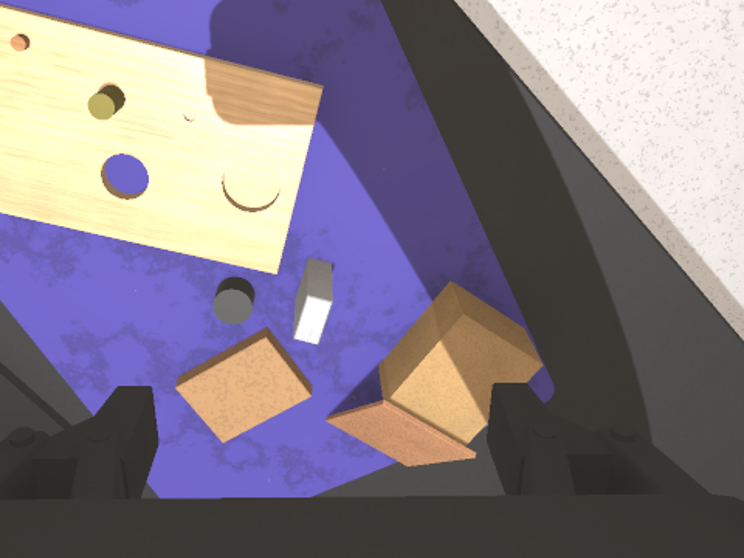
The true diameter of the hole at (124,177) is 3.0 cm.
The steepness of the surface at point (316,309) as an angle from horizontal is 0°.
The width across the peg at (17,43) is 0.9 cm.
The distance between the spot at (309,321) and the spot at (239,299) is 6.1 cm.
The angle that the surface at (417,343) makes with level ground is 90°.
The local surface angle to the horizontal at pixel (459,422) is 0°.
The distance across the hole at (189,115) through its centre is 0.8 cm.
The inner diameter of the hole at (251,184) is 3.7 cm.
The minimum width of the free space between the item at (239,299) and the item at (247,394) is 2.0 cm.
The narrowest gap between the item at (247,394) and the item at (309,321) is 3.1 cm.
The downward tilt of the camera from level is 64°.
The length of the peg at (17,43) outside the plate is 0.8 cm.
